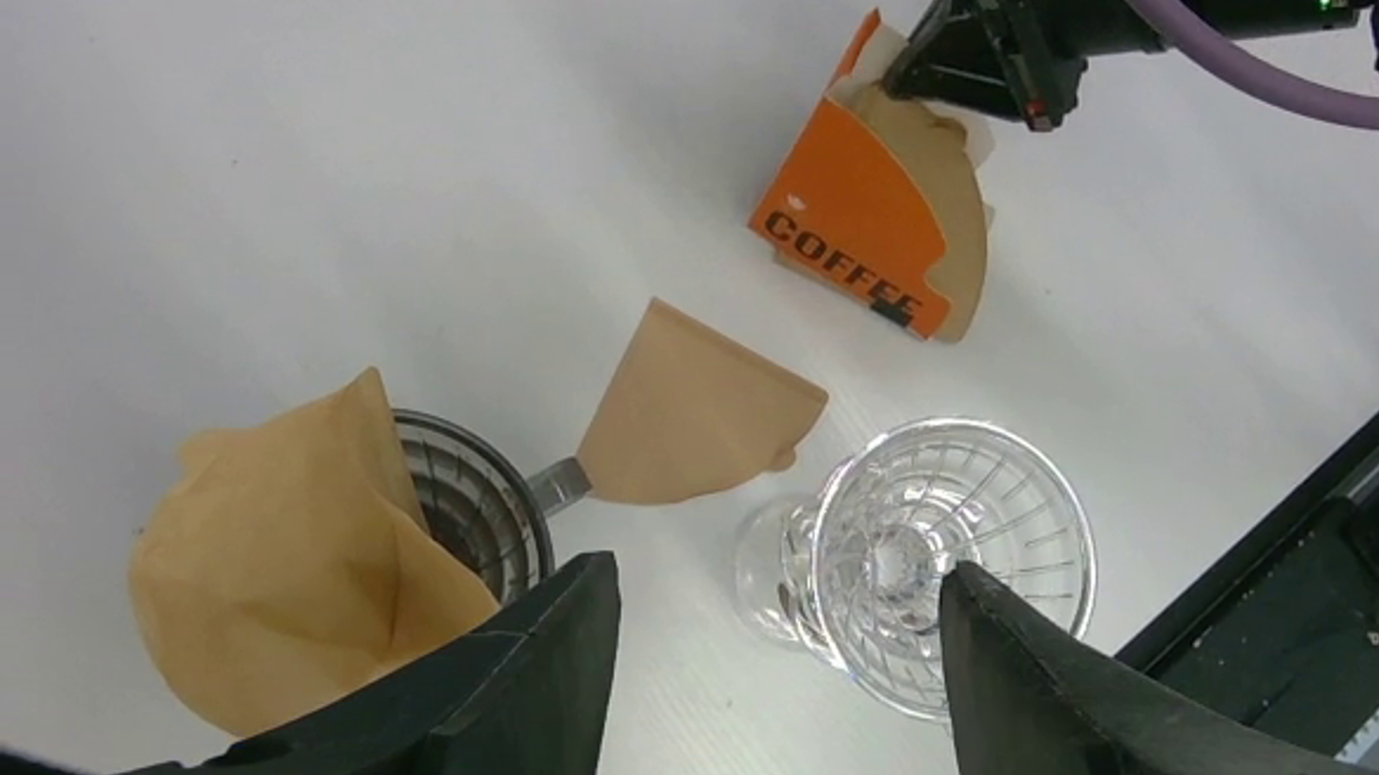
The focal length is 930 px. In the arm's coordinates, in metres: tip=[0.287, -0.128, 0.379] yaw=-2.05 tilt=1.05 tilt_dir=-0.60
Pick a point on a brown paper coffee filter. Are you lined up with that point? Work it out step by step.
Brown paper coffee filter: pixel (291, 577)
Where the gripper would land if it went straight down: (646, 612)
Offset right in the picture ~ -0.124 m
Offset up in the picture ~ 0.008 m
Picture right, in the arm's axes = (cos(yaw), sin(yaw)) = (cos(-2.05), sin(-2.05)) = (-0.461, -0.887)
Picture up, in the arm's axes = (-sin(yaw), cos(yaw)) = (0.887, -0.461)
Move = offset right * picture right + offset up * picture up = -0.124 * (-0.461, -0.887) + 0.008 * (0.887, -0.461) = (0.064, 0.106) m
New position = tip + move = (0.287, -0.128) + (0.064, 0.106) = (0.351, -0.022) m
Distance to move = sqrt(0.064**2 + 0.106**2) = 0.124 m
Lined up (within 0.02 m)? 0.124 >= 0.02, so no
